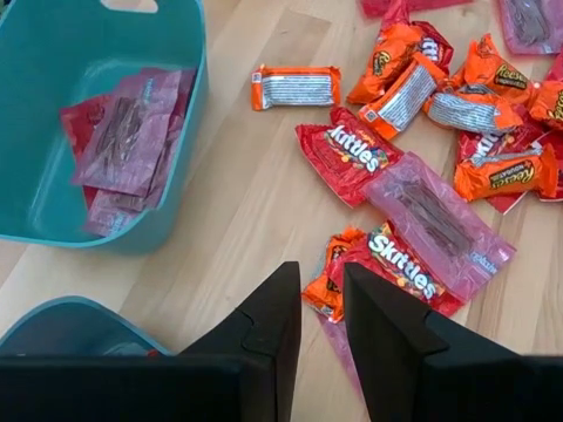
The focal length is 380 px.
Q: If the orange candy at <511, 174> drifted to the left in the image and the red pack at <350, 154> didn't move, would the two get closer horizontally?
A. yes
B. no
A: A
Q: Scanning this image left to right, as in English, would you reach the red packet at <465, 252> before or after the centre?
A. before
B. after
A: B
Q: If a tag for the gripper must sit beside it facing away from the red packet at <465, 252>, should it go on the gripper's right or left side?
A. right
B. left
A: B
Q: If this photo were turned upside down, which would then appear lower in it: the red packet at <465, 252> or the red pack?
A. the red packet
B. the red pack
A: B
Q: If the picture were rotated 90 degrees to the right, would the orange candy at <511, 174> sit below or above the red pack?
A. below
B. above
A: A
